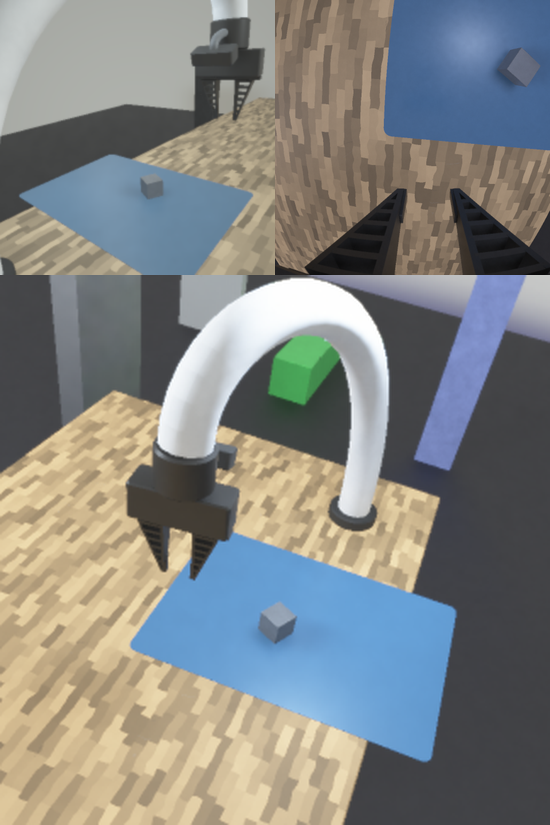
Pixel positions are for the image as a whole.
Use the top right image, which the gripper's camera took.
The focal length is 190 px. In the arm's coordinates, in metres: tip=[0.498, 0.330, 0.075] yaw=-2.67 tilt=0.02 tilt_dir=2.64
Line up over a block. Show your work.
Block: pixel (519, 67)
Spot straight below the gripper: (427, 129)
Gap right in the picture ≈ 0.117 m
Gap up in the picture ≈ 0.094 m
Picture right, in the arm's axes = (cos(yaw), sin(yaw)) = (cos(-2.67), sin(-2.67)) = (-0.891, -0.454)
Picture up, in the arm's axes = (-sin(yaw), cos(yaw)) = (0.454, -0.891)
Move = gap right × picture right + gap up × picture up = 0.117 × (-0.891, -0.454) + 0.094 × (0.454, -0.891) = (-0.062, -0.137) m
Goal = tip + move = (0.498, 0.330) + (-0.062, -0.137) = (0.436, 0.193) m
Length of the move = √((-0.062)² + (-0.137)²) = 0.150 m
Lined up to begin with (within 0.02 m)? 0.150 ≥ 0.02, so no
